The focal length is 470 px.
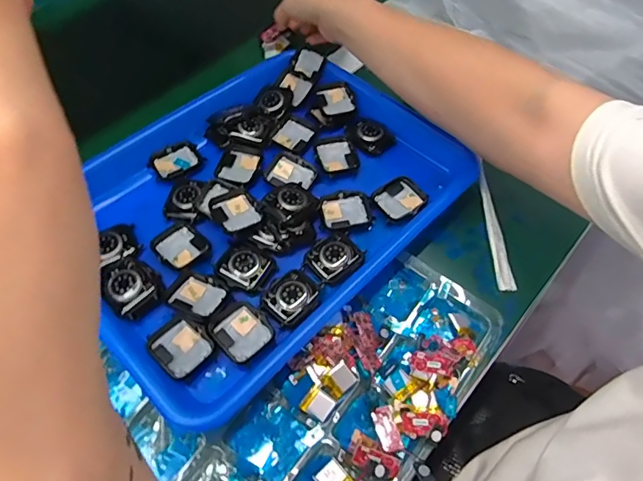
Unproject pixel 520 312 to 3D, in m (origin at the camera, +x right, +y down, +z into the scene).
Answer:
(0.155, 0.057, 0.370)

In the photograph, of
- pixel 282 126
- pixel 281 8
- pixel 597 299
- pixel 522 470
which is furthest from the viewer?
pixel 597 299

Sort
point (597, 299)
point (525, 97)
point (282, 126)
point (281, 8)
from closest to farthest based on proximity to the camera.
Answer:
point (525, 97) < point (282, 126) < point (281, 8) < point (597, 299)

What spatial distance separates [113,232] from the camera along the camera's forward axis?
0.376 metres

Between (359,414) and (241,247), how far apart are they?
154 millimetres

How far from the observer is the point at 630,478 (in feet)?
0.808

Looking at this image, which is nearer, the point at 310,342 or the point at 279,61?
the point at 310,342

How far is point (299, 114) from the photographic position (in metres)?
0.459

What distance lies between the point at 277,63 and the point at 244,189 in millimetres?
163

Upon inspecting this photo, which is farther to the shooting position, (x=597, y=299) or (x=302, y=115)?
(x=597, y=299)

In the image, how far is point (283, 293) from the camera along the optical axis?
353 mm

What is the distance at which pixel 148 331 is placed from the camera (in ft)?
1.128

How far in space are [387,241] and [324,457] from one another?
0.168 meters

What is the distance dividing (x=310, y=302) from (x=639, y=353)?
0.537 metres

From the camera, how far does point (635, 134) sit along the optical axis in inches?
10.26

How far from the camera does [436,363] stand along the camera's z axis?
13.01 inches

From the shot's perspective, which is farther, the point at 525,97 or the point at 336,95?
the point at 336,95

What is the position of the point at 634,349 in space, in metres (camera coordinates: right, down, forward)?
(0.427, 0.149, 0.644)

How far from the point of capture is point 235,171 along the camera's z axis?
0.421m

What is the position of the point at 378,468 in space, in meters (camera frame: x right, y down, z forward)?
(0.036, 0.145, 0.299)

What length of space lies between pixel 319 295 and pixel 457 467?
23.2 centimetres

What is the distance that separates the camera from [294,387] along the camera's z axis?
335 millimetres

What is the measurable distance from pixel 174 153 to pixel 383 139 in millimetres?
193
